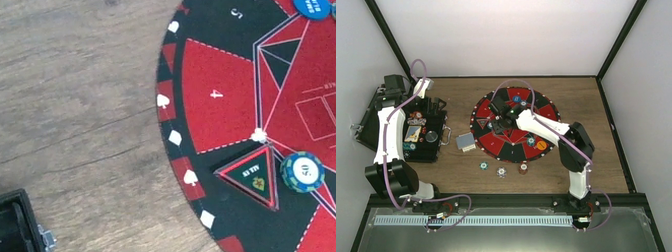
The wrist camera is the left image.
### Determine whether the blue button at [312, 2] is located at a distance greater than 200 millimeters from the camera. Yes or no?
Yes

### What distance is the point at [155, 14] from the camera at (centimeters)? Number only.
45.3

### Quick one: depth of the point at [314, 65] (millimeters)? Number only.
459

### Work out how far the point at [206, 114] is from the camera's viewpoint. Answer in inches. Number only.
16.1

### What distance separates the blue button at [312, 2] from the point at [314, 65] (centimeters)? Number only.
9.2

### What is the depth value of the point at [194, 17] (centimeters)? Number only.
45.9

